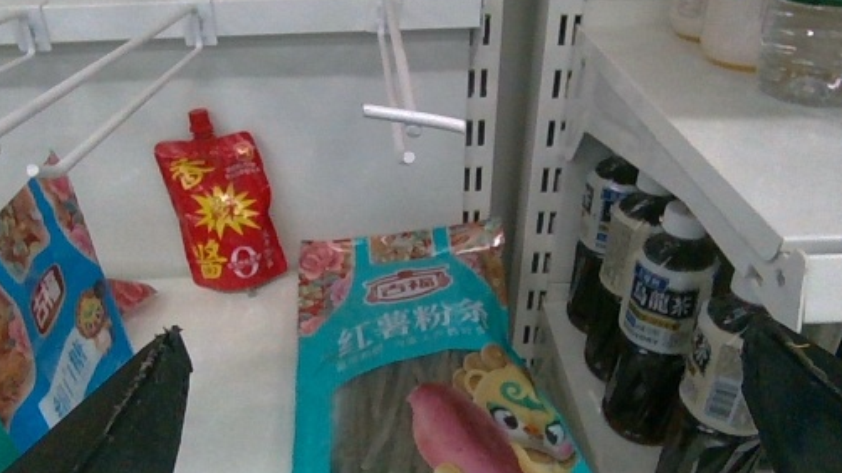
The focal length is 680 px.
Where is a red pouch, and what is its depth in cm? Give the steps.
Position in the image: (220, 212)
Endpoints: (194, 111), (249, 289)
Apparent size = √((249 - 194)² + (289 - 111)²) = 186 px
Physical size ≈ 17.6 cm
Depth = focal length × physical size / apparent size = 680 × 17.6 / 186 = 64.3 cm
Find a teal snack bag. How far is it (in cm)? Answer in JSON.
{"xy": [435, 447], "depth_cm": 43.1}
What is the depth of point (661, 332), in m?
0.498
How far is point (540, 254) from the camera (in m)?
0.708
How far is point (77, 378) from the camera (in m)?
0.395
